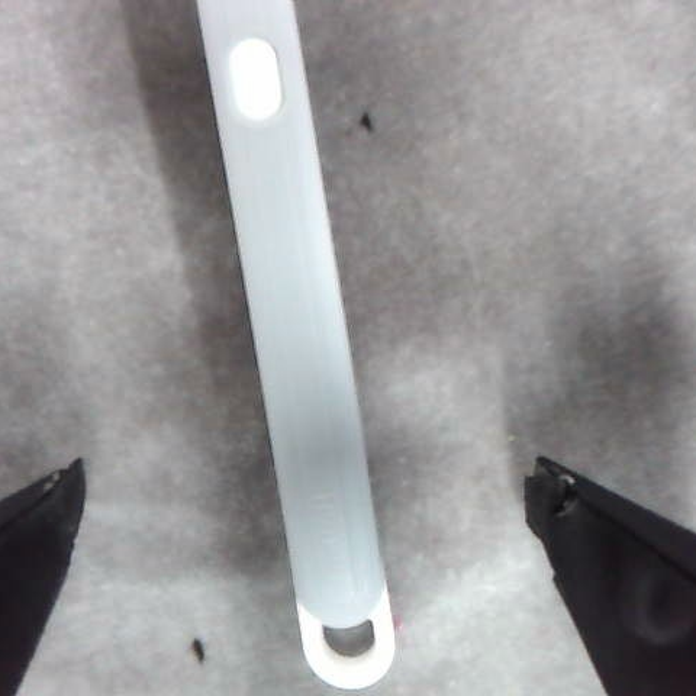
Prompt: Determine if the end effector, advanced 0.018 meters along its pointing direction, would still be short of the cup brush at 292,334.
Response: no

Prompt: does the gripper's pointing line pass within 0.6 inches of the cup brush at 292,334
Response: no

